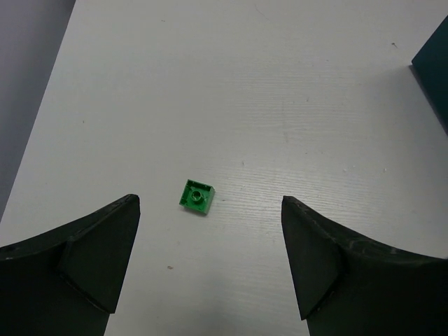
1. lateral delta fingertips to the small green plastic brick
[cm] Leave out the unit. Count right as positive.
-2.0
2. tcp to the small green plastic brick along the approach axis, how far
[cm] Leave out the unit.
10.7
